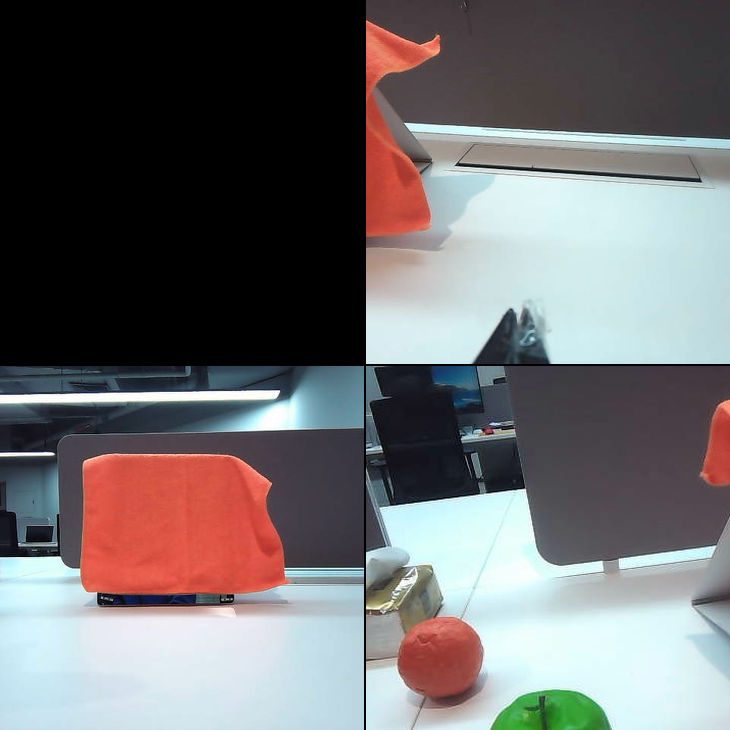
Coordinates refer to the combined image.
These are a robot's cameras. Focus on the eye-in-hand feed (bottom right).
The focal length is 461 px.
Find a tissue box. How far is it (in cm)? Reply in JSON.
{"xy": [373, 616], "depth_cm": 48.6}
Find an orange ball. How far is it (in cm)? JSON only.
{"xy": [440, 657], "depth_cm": 38.9}
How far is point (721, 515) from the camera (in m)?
0.634
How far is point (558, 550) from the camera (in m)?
0.641
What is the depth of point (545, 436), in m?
0.572
